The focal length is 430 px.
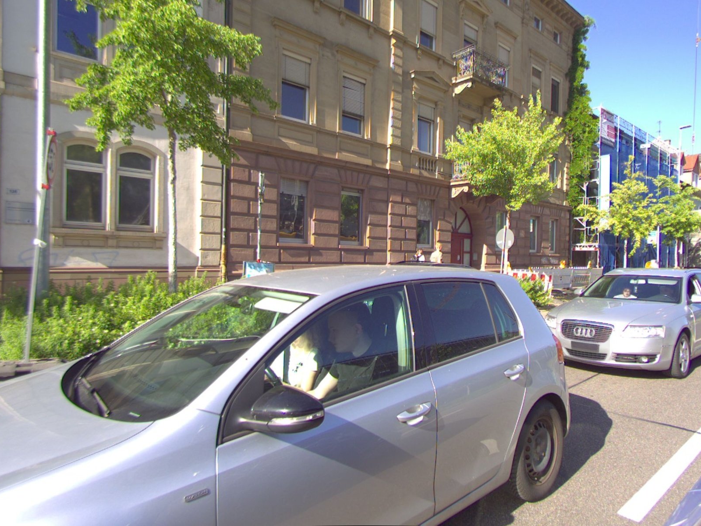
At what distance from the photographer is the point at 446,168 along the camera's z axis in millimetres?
17724

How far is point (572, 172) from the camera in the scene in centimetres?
2464

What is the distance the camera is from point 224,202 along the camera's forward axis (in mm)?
11860

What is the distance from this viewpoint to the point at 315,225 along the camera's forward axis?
45.2ft

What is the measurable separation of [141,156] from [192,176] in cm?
124

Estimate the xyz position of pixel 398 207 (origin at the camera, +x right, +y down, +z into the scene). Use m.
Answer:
(1.79, -1.96, 15.90)

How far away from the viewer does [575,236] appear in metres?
25.9

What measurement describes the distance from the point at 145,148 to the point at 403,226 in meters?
8.87

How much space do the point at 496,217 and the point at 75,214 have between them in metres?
16.2

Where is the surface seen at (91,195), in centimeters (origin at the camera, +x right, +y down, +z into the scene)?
(-598, -150, 1031)

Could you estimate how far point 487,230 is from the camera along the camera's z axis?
1950 centimetres

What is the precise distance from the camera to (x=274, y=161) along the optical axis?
1281 centimetres

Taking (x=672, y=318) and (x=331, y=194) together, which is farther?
(x=331, y=194)

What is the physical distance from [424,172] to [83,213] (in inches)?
447

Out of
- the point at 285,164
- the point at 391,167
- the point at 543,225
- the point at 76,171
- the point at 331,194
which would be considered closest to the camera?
the point at 76,171

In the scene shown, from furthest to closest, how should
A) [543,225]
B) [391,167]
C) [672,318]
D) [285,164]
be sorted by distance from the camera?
[543,225] > [391,167] > [285,164] > [672,318]

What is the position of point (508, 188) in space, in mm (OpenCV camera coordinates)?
(4997, -2267, 13516)

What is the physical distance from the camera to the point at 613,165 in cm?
2342

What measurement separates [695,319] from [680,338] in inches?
25.9

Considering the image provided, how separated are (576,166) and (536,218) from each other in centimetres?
419

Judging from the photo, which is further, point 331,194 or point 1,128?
point 331,194

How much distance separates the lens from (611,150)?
80.4ft

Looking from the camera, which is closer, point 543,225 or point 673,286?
point 673,286
